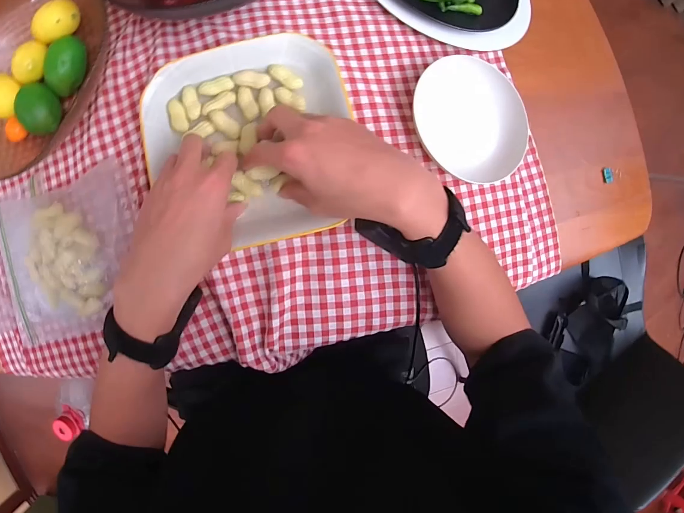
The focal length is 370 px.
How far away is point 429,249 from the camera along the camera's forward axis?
0.924 ft

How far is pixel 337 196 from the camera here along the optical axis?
0.863ft

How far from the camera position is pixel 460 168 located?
357 millimetres

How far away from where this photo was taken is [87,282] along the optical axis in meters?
0.307

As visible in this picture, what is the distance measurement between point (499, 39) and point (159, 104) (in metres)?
0.406

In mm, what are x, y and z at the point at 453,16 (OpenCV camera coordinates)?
(146, -277, 356)

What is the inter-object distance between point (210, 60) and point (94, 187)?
0.183 m

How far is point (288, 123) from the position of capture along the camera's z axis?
0.915ft

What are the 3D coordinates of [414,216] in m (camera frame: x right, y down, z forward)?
(0.053, -0.029, 0.265)

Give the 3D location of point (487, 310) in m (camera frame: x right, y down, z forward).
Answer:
(0.139, 0.052, 0.326)

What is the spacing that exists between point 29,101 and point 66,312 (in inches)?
9.76

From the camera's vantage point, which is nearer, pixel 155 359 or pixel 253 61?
pixel 155 359

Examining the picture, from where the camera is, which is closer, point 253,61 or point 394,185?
point 394,185

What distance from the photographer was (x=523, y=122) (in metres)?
0.364

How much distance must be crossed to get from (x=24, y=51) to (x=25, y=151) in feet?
0.406

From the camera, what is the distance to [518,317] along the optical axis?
34.5cm

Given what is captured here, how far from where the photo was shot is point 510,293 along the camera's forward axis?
341 mm

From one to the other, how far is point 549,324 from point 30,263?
961 mm

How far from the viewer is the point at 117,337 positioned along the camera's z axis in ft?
0.751

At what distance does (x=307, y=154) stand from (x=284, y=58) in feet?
0.492
